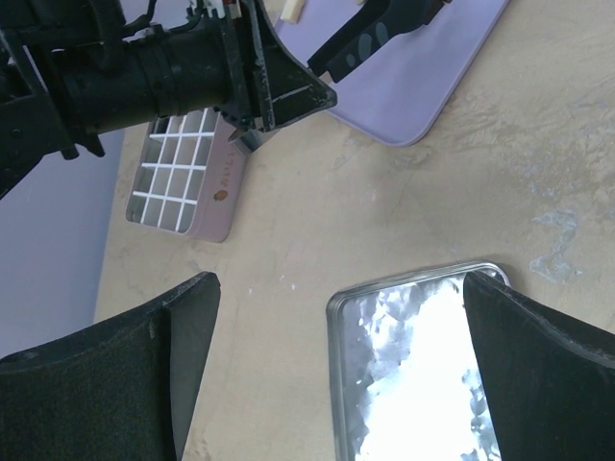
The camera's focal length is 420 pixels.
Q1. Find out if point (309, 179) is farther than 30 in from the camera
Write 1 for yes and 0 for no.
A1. 0

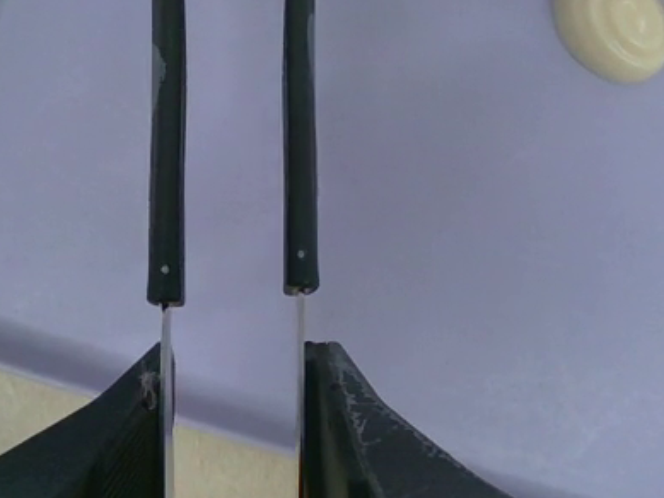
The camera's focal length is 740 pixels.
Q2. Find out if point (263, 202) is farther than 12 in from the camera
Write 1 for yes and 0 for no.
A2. 0

